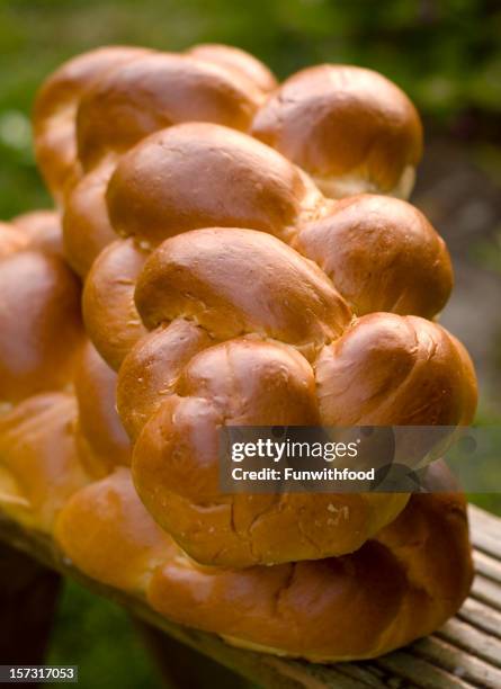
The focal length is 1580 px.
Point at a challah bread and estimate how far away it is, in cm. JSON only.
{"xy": [283, 593], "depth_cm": 57.5}
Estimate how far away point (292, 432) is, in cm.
52.1
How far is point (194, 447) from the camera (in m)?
0.517
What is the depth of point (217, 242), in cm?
55.1
